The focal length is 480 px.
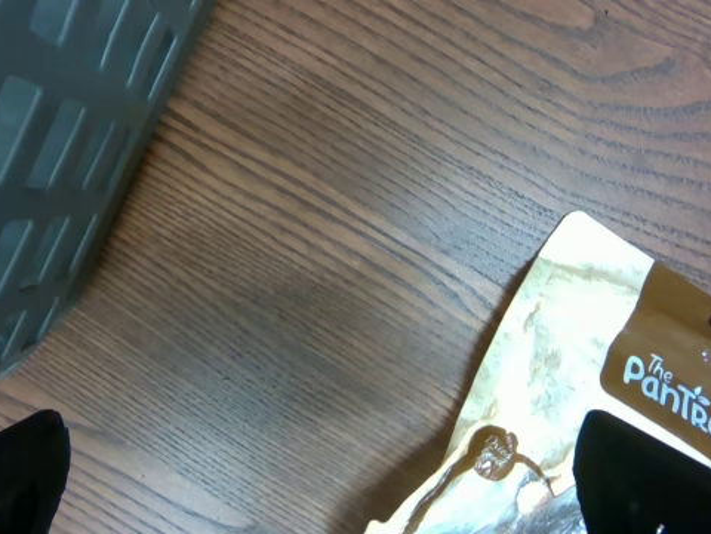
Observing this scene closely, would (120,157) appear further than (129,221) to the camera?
No

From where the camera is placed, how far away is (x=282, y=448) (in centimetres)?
23.4

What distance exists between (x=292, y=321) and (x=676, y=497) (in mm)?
176

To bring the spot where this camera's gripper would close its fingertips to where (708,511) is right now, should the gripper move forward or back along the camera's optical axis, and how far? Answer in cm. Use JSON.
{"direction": "back", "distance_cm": 3.1}

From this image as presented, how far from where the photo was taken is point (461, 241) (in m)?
0.225

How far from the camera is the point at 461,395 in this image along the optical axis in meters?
0.232

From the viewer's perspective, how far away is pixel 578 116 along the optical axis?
0.221 m

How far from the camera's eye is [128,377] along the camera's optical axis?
230 mm

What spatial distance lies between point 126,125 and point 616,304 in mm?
209

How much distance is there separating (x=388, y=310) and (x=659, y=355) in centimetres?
11.4

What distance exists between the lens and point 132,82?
0.148 metres

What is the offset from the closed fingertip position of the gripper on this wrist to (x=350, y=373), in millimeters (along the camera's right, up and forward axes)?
(6, -16, 136)

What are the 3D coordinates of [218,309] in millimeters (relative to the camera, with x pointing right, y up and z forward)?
(-66, -20, 227)

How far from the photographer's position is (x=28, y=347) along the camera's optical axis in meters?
0.188

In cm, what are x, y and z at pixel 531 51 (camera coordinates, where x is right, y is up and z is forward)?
(7.7, 9.5, 21.8)

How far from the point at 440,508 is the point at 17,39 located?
22.0 centimetres

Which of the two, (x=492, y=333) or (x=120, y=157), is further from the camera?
(x=492, y=333)

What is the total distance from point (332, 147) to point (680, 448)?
191mm

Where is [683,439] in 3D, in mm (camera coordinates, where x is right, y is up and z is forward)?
(132, -70, 205)

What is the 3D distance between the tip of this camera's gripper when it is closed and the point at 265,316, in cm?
13.7

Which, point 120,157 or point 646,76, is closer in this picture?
point 120,157

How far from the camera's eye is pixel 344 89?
21.8 centimetres

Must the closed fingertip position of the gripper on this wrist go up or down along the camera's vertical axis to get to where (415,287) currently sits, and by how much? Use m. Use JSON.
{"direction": "up", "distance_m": 0.025}

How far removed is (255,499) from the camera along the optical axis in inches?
9.29

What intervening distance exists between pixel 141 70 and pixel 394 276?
13.4 centimetres
